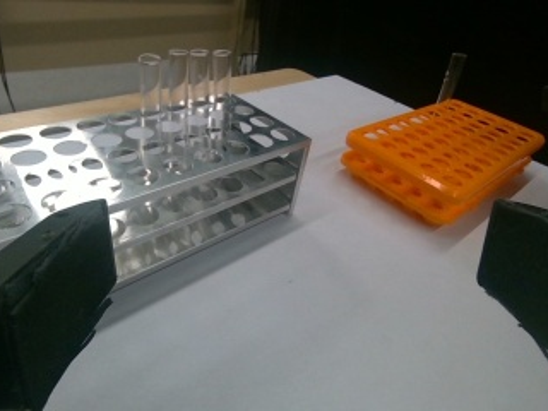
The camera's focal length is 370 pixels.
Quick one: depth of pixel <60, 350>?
About 6.7 cm
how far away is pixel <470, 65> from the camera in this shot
About 108.1 cm
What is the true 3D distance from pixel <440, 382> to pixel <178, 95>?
About 27.0 cm
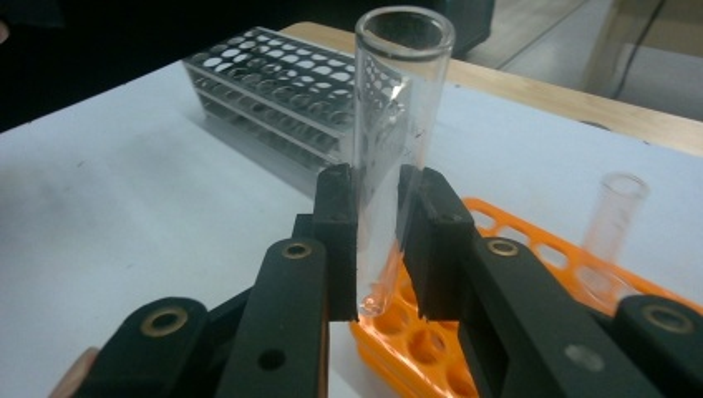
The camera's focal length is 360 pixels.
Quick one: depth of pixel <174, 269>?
About 28.2 cm
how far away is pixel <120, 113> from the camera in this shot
About 46.1 cm
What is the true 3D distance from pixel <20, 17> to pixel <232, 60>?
About 16.2 cm
